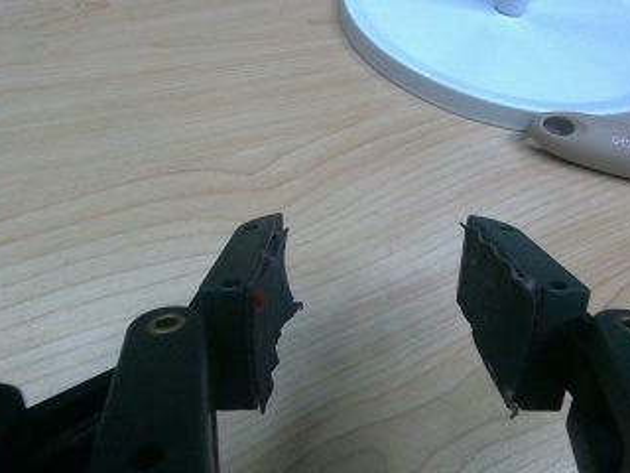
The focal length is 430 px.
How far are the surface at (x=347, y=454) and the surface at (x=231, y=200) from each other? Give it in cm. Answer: Somewhere around 10.4 centimetres.
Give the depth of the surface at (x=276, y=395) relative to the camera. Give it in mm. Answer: Estimated at 133 millimetres.
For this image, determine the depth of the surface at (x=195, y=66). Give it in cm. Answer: 22.8 centimetres from the camera.
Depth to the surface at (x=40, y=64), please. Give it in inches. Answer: Depth: 8.8 inches.
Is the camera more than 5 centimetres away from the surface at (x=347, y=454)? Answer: yes
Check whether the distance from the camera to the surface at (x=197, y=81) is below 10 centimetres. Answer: no
